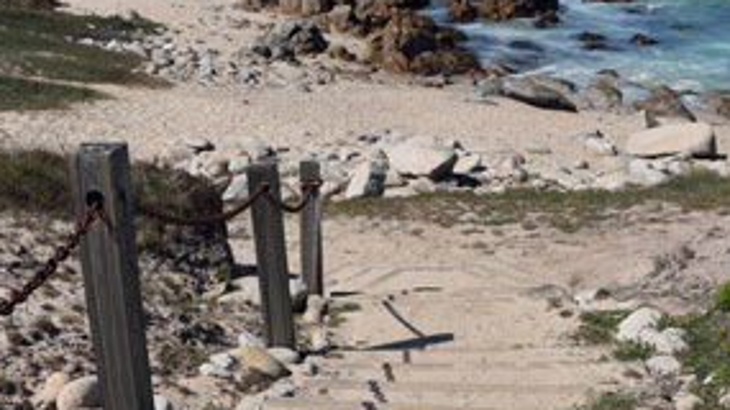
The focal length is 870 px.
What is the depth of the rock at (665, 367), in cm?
646.9
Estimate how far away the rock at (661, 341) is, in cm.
690.2
